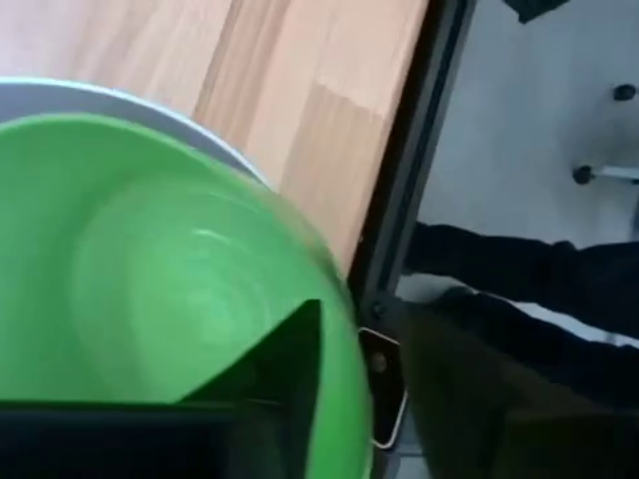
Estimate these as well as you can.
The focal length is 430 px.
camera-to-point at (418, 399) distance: 0.089 m.
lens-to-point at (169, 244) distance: 0.175 m.
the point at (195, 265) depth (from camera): 0.180 m.
